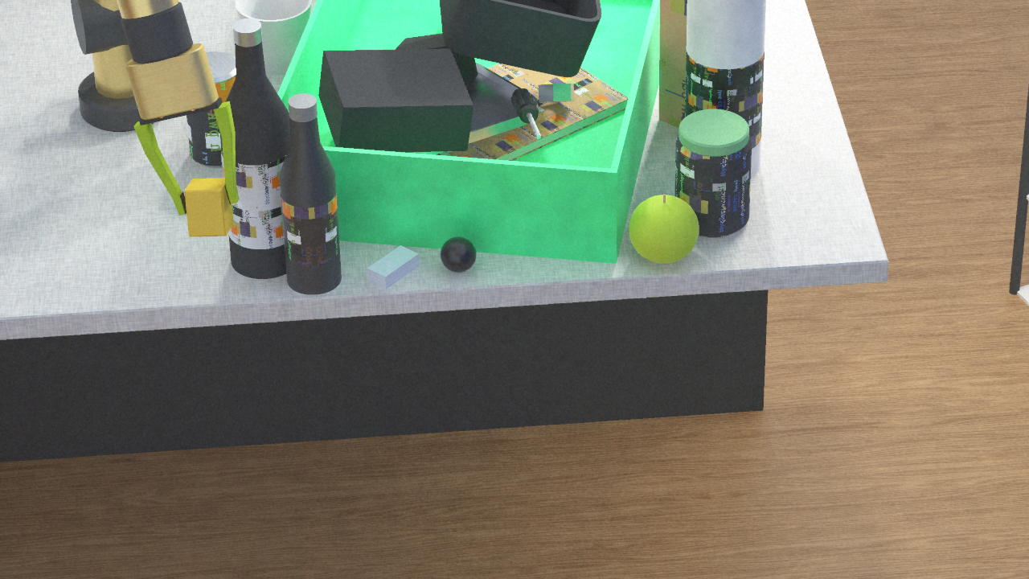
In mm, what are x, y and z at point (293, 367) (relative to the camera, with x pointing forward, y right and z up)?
(4443, -317, -112)

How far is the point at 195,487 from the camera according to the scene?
14.574ft

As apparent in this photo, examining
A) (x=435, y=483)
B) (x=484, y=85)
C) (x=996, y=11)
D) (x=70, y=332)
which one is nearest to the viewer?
(x=70, y=332)

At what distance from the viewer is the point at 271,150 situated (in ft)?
10.897

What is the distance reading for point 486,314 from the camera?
4.418 m

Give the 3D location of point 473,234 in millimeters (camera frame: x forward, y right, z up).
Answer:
(3436, -45, 61)

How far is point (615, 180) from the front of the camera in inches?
132.40

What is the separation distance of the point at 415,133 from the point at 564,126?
0.235 metres

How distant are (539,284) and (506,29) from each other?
319 millimetres

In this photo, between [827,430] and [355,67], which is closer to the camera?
[355,67]

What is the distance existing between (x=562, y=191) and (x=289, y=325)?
109.2 cm

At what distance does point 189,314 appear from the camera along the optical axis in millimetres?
3382

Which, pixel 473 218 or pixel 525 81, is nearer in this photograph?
pixel 473 218

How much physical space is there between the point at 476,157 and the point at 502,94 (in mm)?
96

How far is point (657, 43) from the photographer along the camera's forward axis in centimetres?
367.2

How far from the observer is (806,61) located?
148.12 inches

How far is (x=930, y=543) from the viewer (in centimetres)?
431.8
